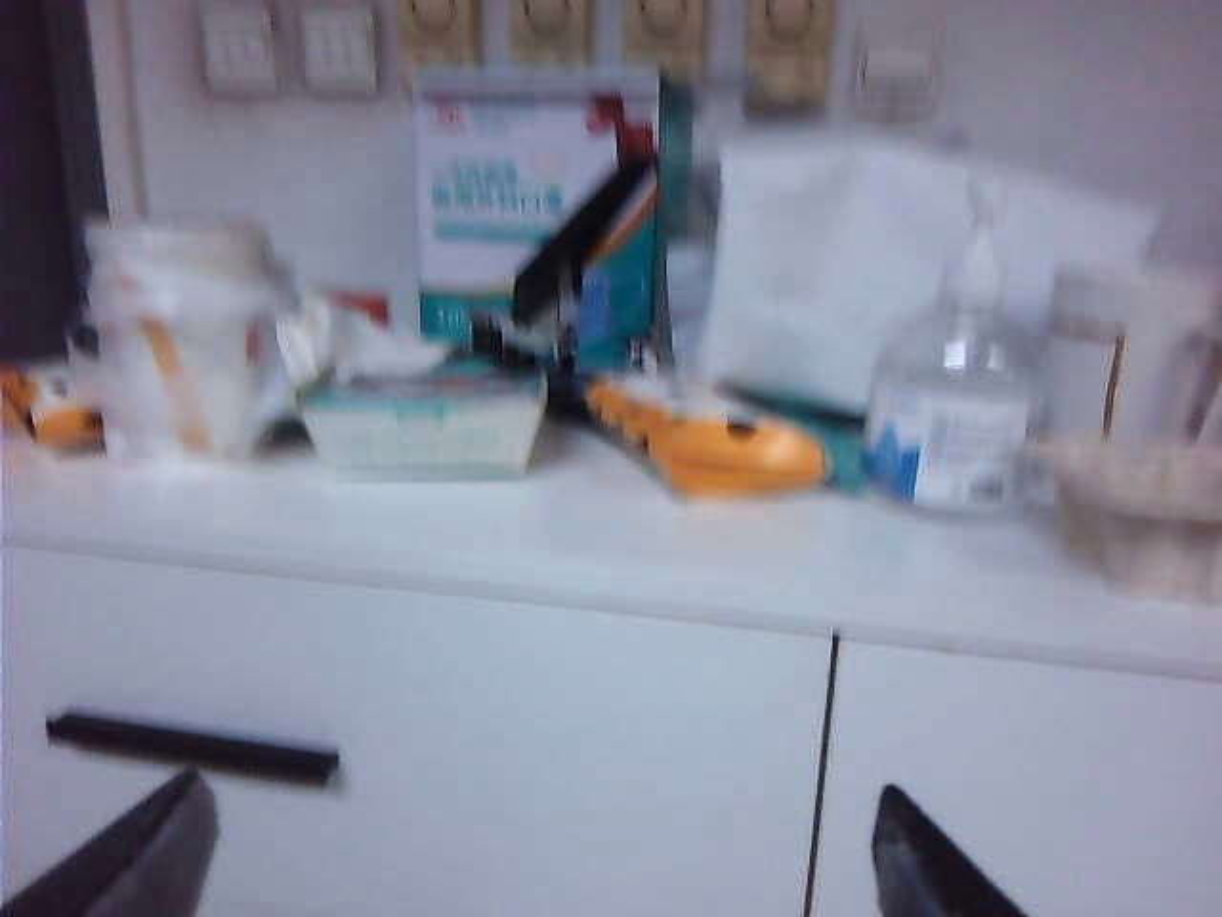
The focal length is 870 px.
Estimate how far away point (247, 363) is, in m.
0.46
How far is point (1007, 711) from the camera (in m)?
0.35
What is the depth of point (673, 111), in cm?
78.6
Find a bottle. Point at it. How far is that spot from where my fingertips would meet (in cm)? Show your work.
Where the fingertips would meet: at (540, 793), depth ≈ 9.6 cm
Bottle: at (957, 377), depth ≈ 42.3 cm
Forward = object depth - fingertip depth = 42.3 - 9.6 = 32.7 cm
Right of the fingertips ≈ 17.2 cm
Down from the fingertips ≈ -7.5 cm
Distance = √(forward² + right² + down²) = √(32.7² + 17.2² + (-7.5)²) = 37.7 cm
